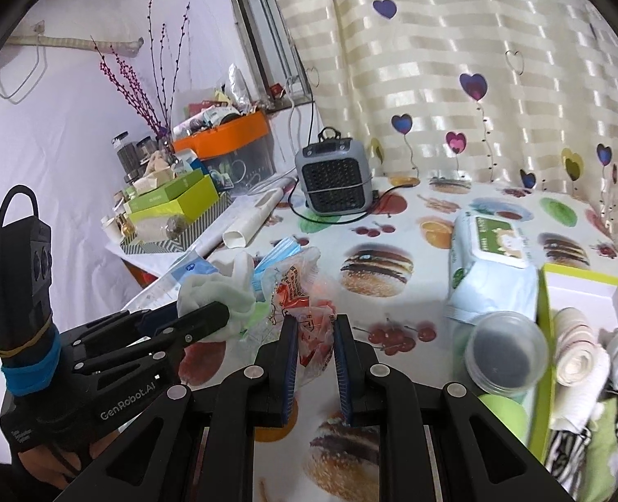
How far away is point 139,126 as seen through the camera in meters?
0.818

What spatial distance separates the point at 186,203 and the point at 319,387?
517 mm

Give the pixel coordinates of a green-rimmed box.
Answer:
(577, 287)

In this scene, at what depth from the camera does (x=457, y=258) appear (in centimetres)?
24.8

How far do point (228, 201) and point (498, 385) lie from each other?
683 mm

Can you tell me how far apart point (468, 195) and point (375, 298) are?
0.312 m

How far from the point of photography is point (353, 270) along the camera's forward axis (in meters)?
0.325

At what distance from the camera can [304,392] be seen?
20.8cm

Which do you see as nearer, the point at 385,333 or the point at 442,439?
the point at 442,439

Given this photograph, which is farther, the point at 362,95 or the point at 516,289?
the point at 362,95

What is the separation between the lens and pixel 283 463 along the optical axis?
0.504 ft

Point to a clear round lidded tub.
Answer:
(505,353)

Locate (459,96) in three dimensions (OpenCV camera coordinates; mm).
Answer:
(317, -333, 391)

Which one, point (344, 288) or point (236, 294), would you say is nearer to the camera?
point (236, 294)

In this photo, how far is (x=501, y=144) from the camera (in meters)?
0.398

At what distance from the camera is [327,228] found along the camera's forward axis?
42.5cm

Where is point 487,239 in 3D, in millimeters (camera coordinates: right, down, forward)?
(180, -14, 208)

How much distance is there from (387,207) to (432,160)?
0.606 feet

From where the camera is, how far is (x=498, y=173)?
441mm
